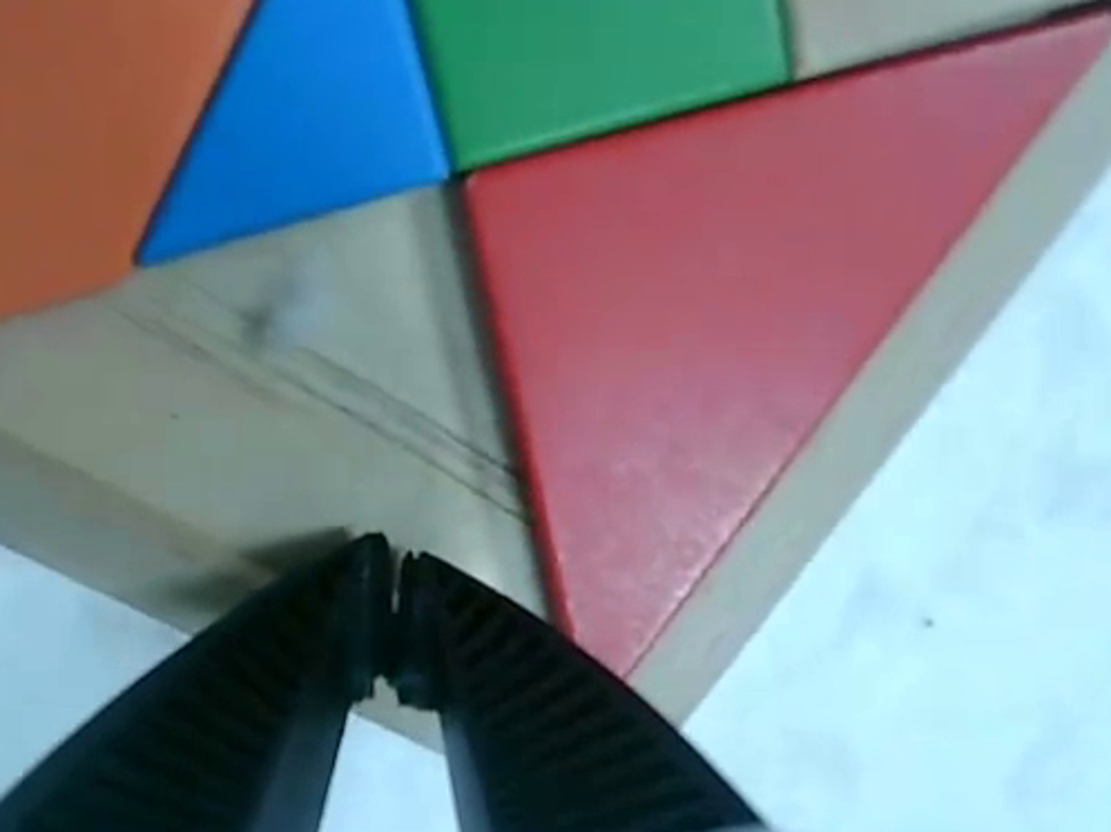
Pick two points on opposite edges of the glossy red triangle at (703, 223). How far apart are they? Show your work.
Real size ~ 4.7 cm
Opposite edges: (594, 141), (873, 350)
Apparent size = sqrt((873 - 594)**2 + (350 - 141)**2) = 349 px
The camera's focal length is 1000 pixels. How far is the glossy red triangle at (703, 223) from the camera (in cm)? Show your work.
Depth = focal length * real size / apparent size = 1000 * 4.7 / 349 = 13.5 cm
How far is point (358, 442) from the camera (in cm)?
13.9
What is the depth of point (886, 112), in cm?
12.3
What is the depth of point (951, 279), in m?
0.13
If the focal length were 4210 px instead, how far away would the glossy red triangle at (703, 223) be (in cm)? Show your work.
Depth = focal length * real size / apparent size = 4210 * 4.7 / 349 = 56.7 cm
